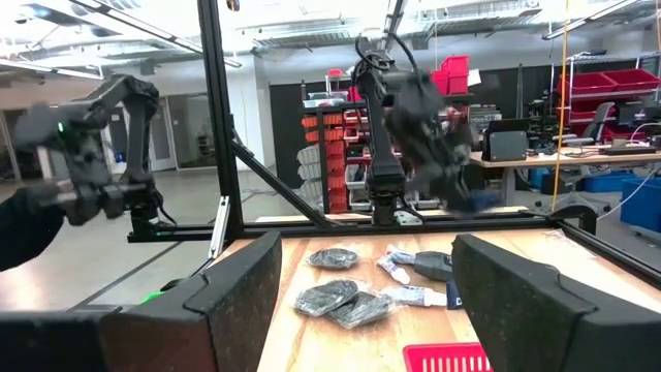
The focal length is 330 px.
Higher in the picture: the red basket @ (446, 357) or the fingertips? In the picture, the fingertips appear higher than the red basket @ (446, 357).
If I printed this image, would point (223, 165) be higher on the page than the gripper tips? Yes.
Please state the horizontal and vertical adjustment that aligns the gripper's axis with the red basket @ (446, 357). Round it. Move 9 cm to the right and 19 cm down.
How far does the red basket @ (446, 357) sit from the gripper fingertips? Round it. Around 24 cm, I'd say.
